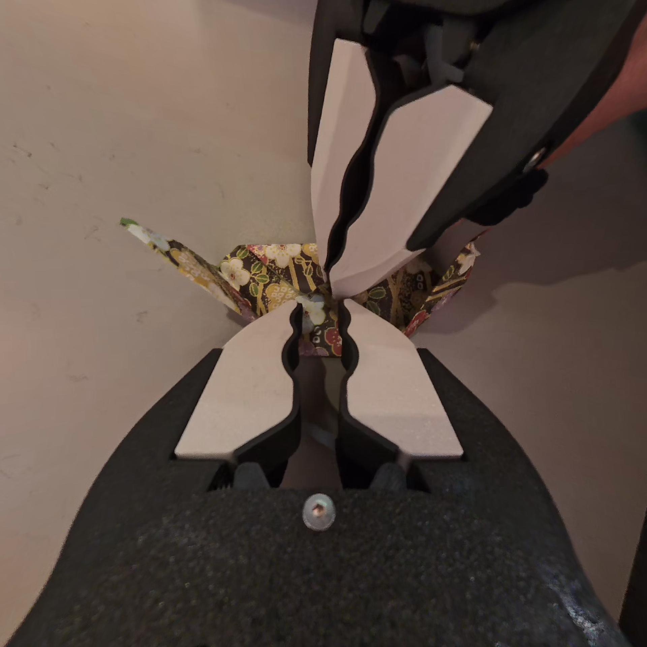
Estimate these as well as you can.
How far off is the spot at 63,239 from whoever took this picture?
6.1 in
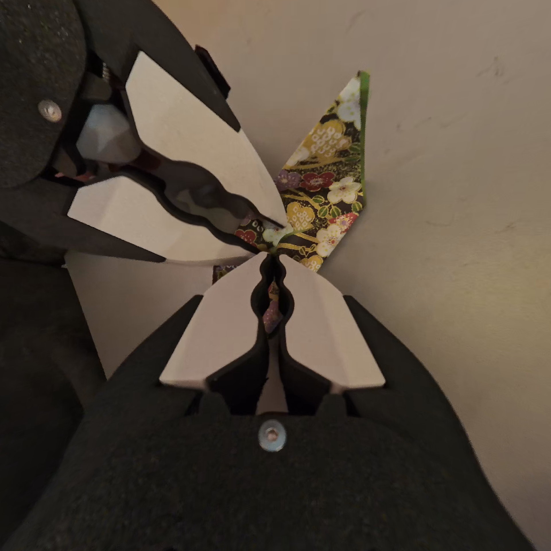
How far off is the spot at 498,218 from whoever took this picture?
4.3 in
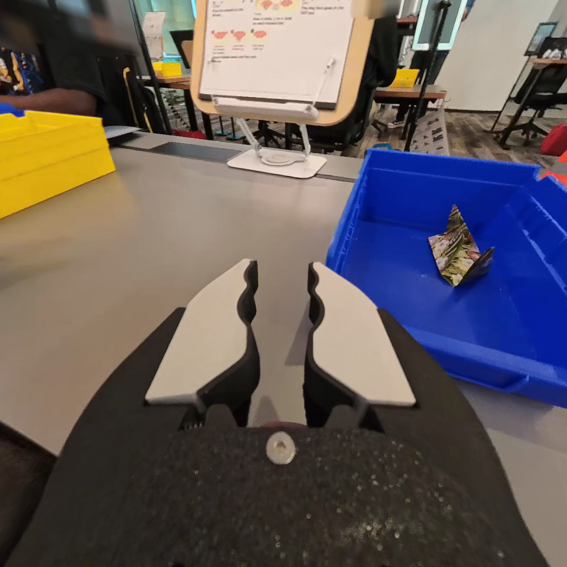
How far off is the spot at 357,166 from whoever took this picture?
23.7 in
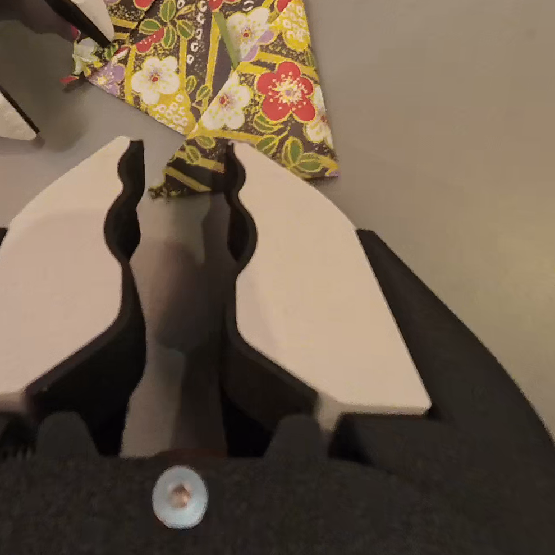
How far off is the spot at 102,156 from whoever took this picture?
4.1 in
